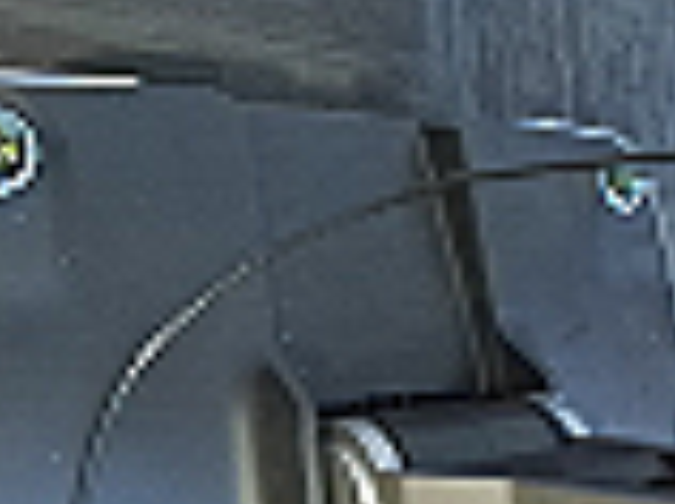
pixel (576, 439) camera distance: 19.0 inches
depth reading for pixel (585, 260): 27.1 inches
pixel (183, 388) depth from viewpoint: 19.2 inches
camera depth of pixel (499, 439): 18.9 inches
closer one (pixel (551, 29), pixel (115, 149)): Pixel (115, 149)
sensor-to-pixel (123, 363) distance: 18.7 inches
